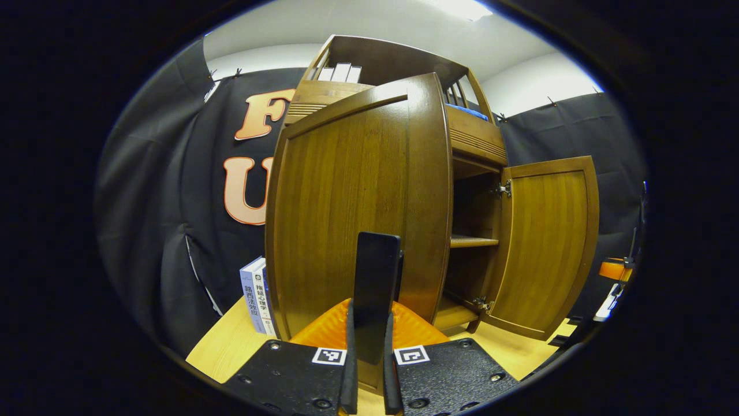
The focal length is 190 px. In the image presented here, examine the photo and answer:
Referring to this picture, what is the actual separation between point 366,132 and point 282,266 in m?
0.24

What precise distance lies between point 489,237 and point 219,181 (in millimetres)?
1040

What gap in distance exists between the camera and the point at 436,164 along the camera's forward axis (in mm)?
127

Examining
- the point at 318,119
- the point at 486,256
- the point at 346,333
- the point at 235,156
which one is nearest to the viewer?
the point at 346,333

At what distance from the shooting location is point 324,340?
7.3 centimetres

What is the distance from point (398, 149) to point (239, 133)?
0.83 m

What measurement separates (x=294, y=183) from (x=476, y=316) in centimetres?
62.2

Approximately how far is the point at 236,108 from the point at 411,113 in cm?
94.6

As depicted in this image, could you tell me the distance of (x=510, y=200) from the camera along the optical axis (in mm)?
365

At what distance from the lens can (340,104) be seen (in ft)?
0.64

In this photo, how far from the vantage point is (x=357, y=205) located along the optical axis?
170 mm

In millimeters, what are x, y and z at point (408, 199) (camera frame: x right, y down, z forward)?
(31, -10, 141)

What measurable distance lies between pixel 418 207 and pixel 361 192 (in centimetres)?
5.8

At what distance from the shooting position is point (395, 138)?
152mm

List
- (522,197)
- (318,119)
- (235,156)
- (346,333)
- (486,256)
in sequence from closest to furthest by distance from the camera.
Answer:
(346,333)
(318,119)
(522,197)
(486,256)
(235,156)

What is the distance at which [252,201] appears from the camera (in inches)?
25.42

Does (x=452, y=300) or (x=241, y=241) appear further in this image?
(x=241, y=241)

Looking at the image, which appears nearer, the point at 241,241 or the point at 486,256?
the point at 486,256

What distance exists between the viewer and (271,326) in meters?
0.39

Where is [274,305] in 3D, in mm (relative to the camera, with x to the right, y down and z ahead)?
(-179, 205, 274)

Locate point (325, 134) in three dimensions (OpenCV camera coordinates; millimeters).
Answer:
(-54, -107, 207)

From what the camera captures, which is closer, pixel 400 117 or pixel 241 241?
pixel 400 117

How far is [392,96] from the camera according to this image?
154 mm
